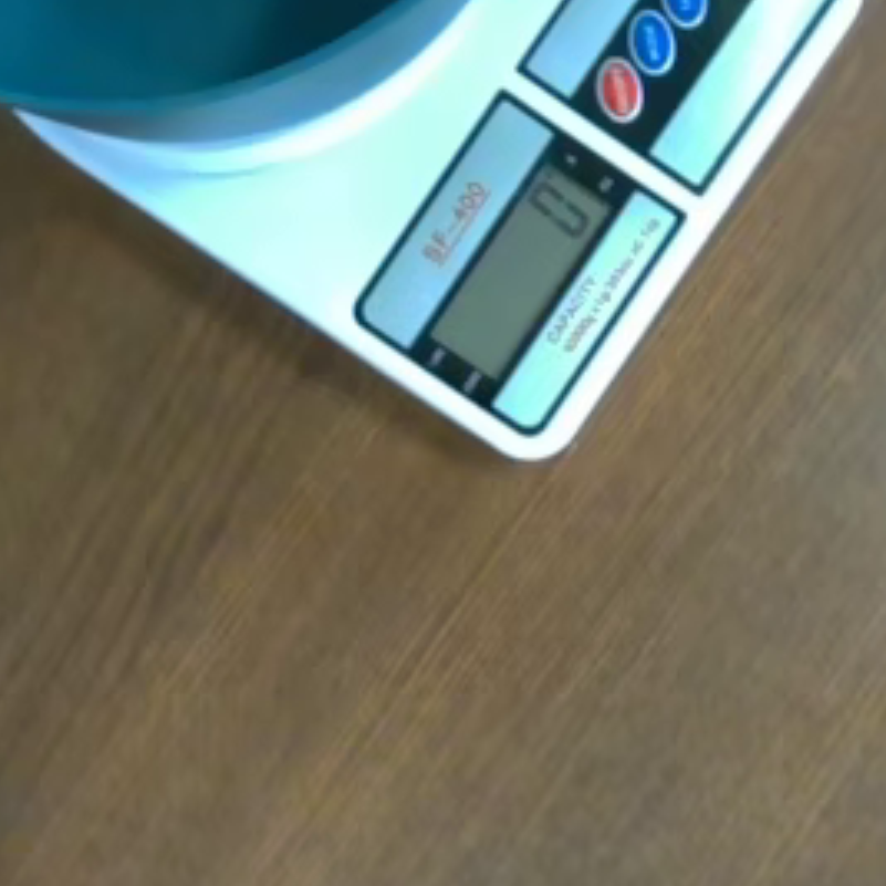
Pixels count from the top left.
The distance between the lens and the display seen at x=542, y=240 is 10.5 in.
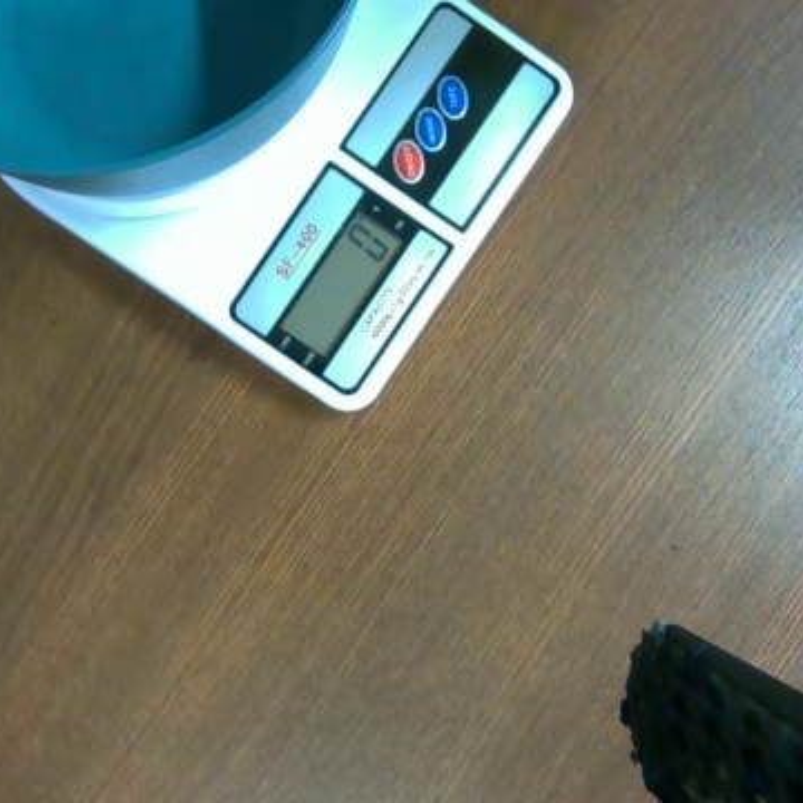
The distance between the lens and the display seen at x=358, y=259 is 10.5 in.
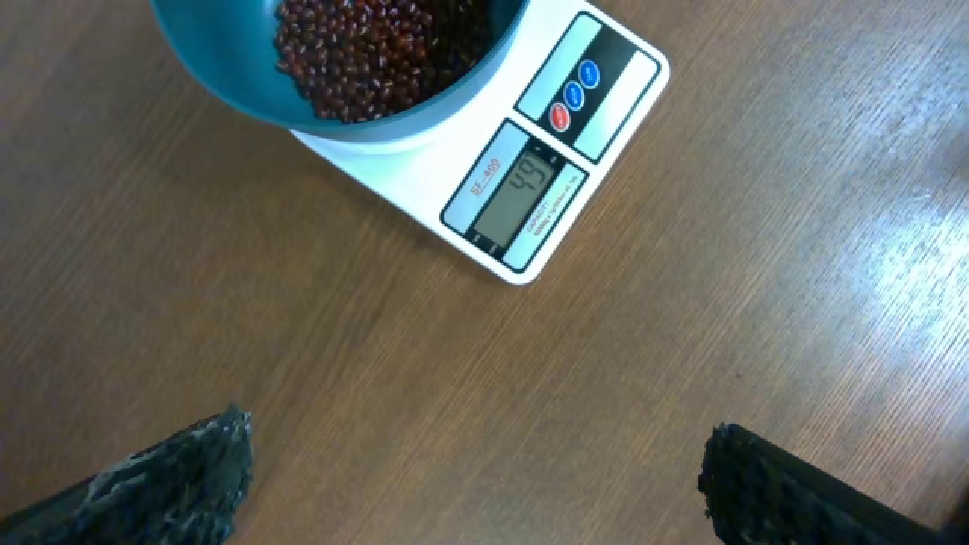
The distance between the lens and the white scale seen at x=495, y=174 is 10.6 in.
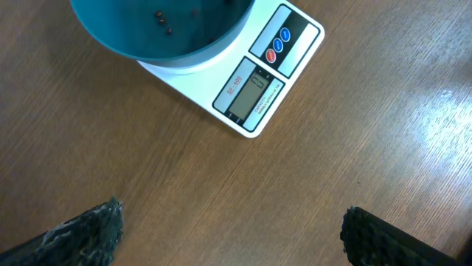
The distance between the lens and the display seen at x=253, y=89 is 10.6 in.
